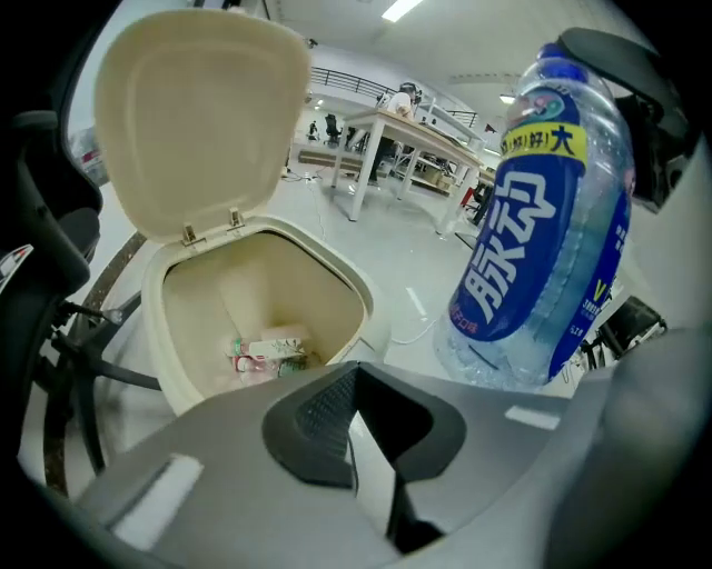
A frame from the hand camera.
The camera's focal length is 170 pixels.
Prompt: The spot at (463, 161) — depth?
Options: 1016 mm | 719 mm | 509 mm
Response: 1016 mm

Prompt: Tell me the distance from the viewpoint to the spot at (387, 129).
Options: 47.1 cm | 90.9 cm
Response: 90.9 cm

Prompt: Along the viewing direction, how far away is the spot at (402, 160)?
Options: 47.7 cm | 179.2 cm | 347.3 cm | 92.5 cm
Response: 347.3 cm

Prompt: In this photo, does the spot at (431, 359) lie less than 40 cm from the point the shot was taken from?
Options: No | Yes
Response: No

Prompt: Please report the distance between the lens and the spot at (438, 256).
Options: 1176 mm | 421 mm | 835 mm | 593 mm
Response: 1176 mm

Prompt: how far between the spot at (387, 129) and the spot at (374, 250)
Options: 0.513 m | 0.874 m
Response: 0.874 m

